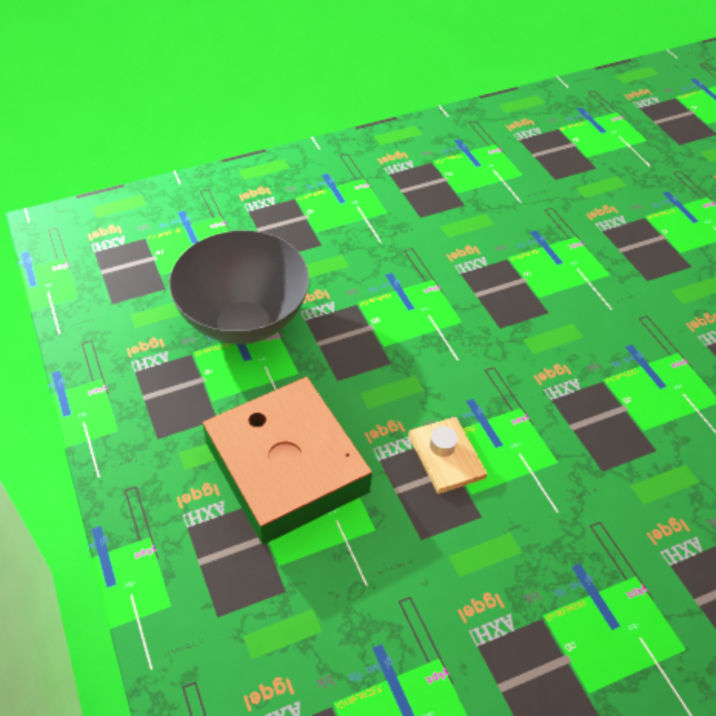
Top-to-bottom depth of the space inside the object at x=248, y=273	6.9cm
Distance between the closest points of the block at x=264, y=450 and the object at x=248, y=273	5.7cm
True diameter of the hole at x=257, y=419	1.7cm
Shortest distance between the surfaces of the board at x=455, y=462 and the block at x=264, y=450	6.0cm
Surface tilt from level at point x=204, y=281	54°
